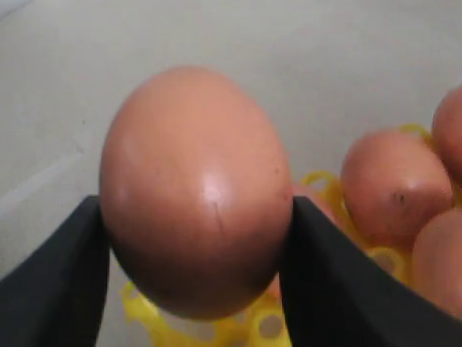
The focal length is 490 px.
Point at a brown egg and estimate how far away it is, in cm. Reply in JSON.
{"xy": [196, 182], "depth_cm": 9.8}
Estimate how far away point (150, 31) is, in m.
0.502
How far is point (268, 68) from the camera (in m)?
0.382
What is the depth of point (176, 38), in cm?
47.1
